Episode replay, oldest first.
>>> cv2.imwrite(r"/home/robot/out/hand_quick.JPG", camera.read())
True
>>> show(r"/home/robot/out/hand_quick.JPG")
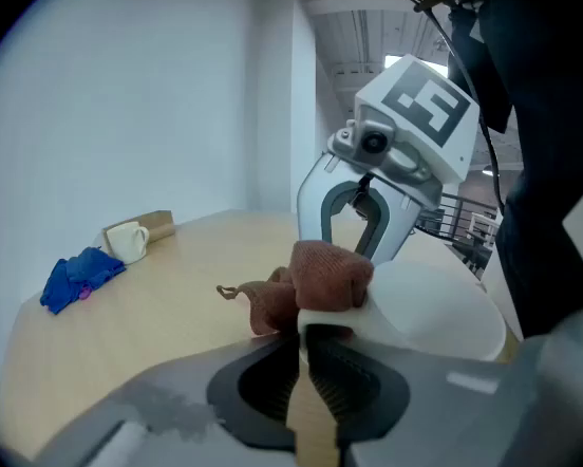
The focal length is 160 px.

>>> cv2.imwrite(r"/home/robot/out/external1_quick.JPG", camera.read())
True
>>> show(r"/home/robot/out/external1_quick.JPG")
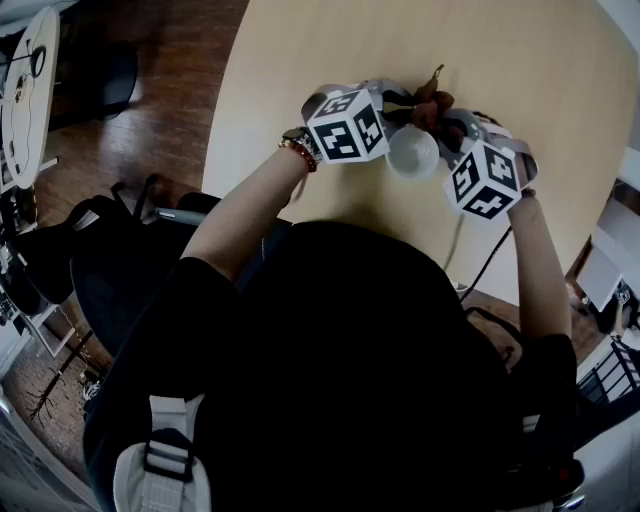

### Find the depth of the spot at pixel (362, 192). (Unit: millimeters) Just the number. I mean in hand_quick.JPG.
121

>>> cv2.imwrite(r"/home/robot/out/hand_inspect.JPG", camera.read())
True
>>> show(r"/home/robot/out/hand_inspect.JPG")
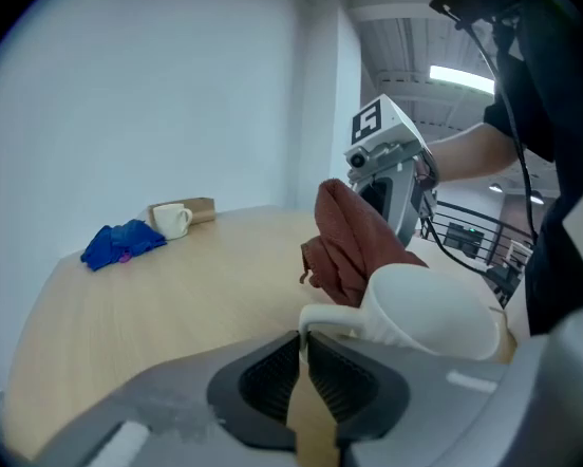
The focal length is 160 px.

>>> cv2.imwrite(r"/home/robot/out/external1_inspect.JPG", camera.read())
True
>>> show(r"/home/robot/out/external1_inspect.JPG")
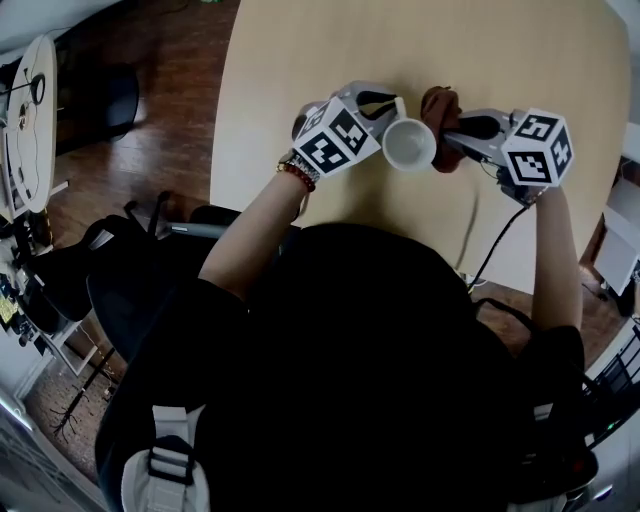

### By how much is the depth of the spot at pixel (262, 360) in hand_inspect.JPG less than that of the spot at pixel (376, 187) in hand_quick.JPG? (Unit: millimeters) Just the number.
51

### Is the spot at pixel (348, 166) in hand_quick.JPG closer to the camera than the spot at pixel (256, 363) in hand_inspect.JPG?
nope

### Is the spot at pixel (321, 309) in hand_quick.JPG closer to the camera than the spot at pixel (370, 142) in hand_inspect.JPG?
yep

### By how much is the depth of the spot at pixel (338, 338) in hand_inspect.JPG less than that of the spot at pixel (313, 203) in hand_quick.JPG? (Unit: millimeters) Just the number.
32

